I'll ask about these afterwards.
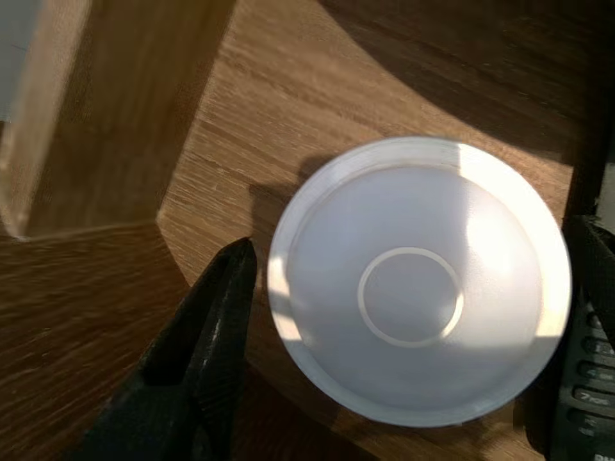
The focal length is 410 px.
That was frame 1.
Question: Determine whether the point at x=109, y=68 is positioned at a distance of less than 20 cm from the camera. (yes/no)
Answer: Yes

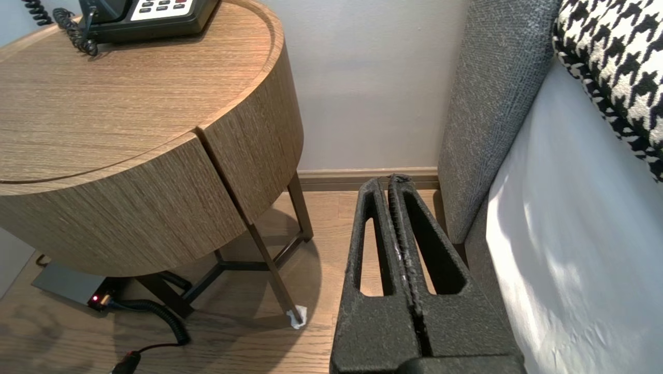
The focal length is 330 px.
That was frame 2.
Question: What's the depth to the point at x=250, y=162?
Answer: About 34.7 cm

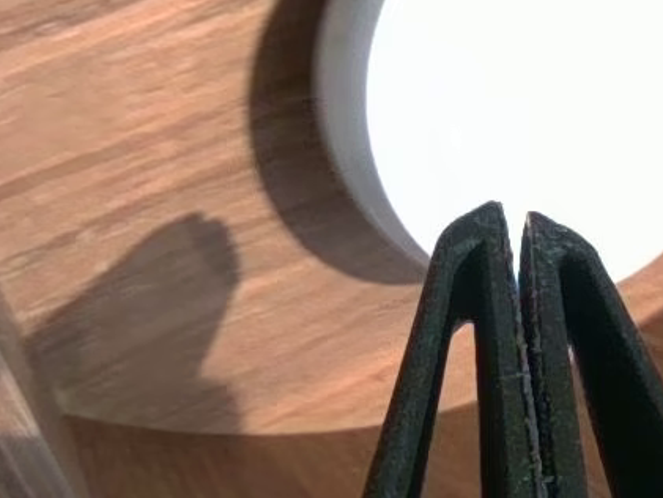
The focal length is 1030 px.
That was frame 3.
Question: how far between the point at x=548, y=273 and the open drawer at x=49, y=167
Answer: About 10.6 cm

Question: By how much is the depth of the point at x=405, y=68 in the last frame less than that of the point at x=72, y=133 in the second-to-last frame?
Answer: 13.8 cm

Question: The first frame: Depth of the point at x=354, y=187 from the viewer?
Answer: About 9.1 cm

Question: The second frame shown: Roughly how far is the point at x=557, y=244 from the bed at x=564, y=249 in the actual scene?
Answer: About 0.8 cm

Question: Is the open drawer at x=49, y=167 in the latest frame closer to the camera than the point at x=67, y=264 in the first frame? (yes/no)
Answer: No

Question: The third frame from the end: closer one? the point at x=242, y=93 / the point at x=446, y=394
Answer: The point at x=446, y=394

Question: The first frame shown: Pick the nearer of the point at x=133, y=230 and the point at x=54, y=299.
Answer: The point at x=54, y=299

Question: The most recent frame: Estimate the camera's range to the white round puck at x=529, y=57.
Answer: About 16.3 cm

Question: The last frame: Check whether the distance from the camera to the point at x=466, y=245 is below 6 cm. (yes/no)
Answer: No

